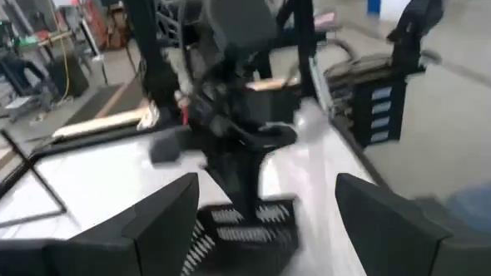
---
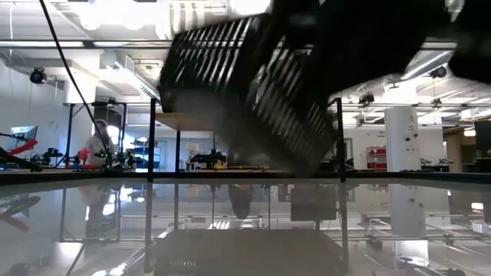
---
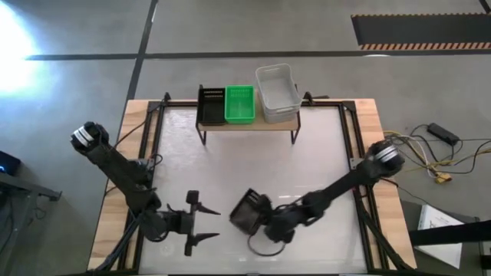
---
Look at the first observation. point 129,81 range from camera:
11.8 ft.
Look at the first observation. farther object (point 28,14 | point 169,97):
Point 28,14.
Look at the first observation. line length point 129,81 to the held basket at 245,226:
12.3 ft.
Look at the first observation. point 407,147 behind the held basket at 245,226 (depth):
4.0 ft.
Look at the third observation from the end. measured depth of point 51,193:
1.8 ft.
